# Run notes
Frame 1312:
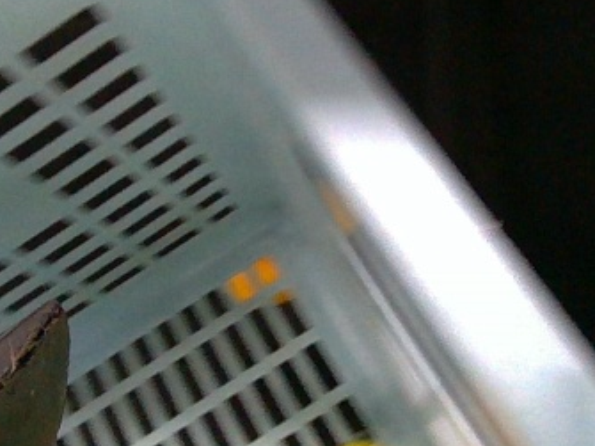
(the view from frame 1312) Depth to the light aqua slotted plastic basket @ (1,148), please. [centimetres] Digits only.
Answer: 21.6
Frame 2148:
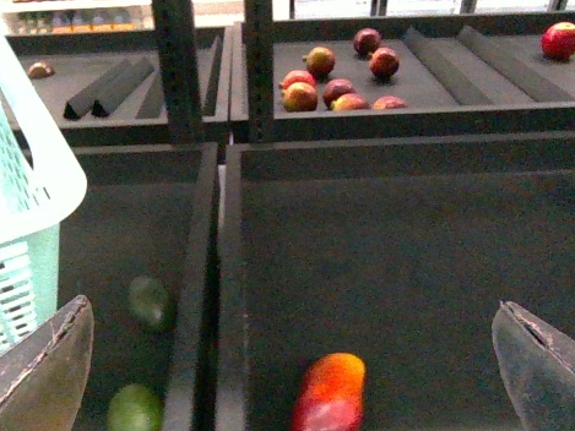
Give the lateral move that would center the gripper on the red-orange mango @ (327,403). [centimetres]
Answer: 6.5 right
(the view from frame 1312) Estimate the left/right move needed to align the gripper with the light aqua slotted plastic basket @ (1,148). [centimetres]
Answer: 10.0 left
